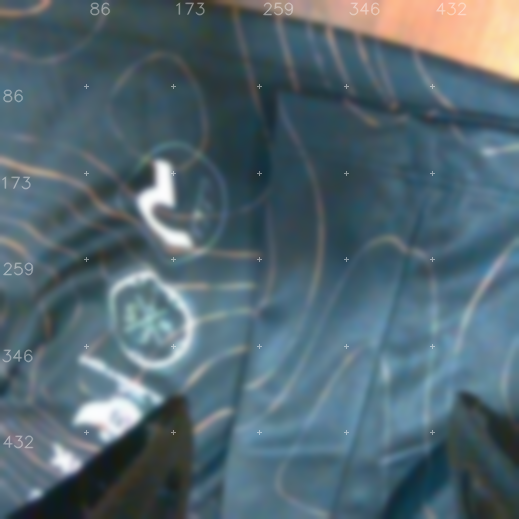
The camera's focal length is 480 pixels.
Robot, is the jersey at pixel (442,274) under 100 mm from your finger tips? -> Yes.
